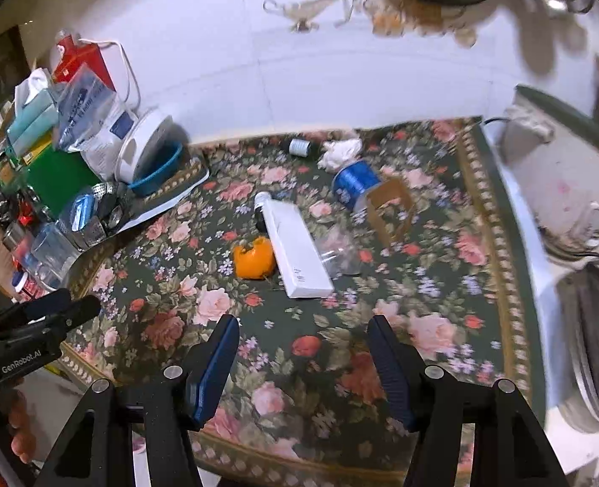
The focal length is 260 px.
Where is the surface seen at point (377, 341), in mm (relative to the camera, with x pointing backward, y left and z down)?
(-97, -32, 40)

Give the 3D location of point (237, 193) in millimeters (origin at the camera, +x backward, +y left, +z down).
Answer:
(-451, 112, -91)

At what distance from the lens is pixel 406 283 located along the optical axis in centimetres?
28.0

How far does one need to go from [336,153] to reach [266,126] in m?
0.197

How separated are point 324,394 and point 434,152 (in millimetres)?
441

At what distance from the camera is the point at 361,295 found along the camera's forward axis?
280 millimetres

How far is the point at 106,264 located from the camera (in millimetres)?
395

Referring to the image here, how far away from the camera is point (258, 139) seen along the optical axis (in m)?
0.521

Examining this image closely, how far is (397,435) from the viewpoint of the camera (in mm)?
174

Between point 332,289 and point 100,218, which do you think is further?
point 100,218

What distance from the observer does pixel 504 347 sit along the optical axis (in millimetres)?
200

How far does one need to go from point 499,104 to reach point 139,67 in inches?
30.20

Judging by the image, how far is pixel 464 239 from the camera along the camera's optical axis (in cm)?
30.4

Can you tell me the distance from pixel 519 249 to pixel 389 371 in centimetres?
31.8

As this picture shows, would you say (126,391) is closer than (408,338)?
Yes

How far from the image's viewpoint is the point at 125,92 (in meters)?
0.459

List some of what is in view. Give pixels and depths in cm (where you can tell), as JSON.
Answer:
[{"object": "white pot", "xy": [570, 179]}, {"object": "peel", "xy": [254, 257], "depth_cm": 29.8}]

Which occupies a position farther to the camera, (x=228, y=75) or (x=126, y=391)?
(x=228, y=75)
